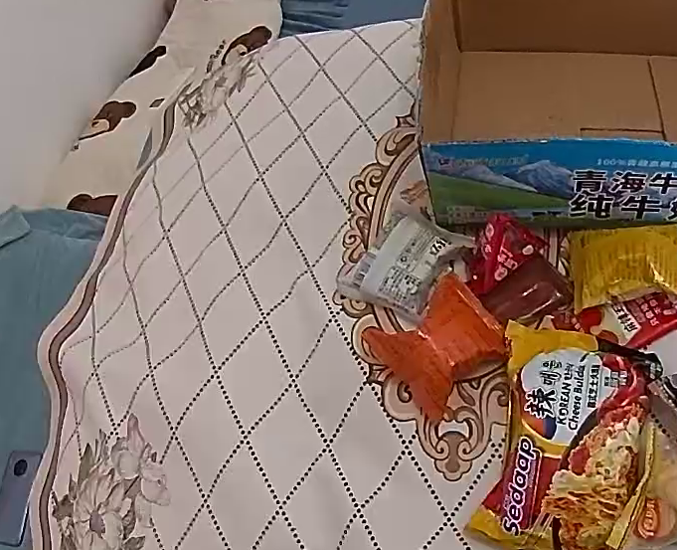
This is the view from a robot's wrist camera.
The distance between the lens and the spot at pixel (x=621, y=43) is 56.2 cm.
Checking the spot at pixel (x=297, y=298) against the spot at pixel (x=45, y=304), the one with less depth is the spot at pixel (x=297, y=298).
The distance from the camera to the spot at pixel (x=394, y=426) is 42.0 cm.
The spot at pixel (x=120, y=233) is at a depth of 66.4 cm.
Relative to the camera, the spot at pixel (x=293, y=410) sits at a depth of 45.1 cm.
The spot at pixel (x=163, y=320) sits 54.1 cm from the camera.
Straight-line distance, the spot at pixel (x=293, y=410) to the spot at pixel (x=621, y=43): 48.7 cm.
